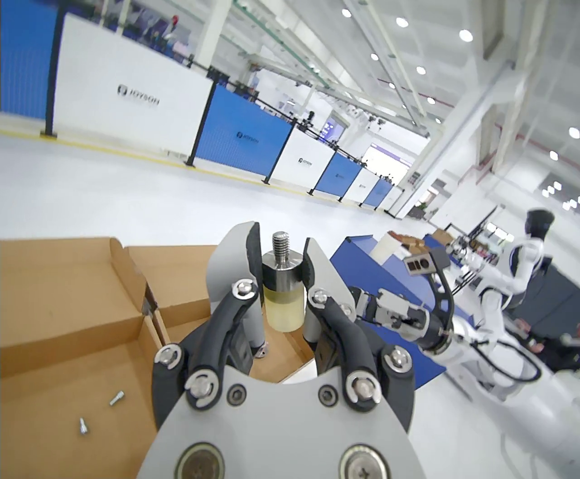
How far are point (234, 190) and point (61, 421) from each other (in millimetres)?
3127

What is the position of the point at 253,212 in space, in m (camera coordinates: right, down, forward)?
(-0.369, -0.415, 2.798)

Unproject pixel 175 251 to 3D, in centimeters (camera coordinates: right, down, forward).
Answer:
(-30.4, 1.8, 61.3)

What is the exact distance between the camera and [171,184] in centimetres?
242.4

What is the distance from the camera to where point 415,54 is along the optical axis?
16.330 ft

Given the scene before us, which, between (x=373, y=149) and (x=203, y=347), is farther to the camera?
(x=373, y=149)

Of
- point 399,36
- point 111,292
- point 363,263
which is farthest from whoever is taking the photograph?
point 399,36

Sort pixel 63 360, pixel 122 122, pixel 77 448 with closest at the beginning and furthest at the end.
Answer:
pixel 77 448, pixel 63 360, pixel 122 122

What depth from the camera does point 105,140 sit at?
7.965ft

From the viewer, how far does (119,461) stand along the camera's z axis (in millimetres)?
252

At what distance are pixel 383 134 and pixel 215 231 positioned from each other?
6.575 meters

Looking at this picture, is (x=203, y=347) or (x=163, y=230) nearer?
(x=203, y=347)

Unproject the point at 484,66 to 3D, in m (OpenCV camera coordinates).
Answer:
(4.385, -3.858, 4.171)

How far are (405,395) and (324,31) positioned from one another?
6.541 meters

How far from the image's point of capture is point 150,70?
2205 millimetres

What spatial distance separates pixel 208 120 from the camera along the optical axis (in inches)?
113.22

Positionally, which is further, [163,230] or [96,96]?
[96,96]

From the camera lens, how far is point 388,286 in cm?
86.6

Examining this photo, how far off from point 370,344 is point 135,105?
10.702ft

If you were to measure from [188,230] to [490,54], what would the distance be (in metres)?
6.889

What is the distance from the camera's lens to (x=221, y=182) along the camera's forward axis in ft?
10.640

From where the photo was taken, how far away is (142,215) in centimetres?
173.3

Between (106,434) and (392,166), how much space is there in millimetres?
7401
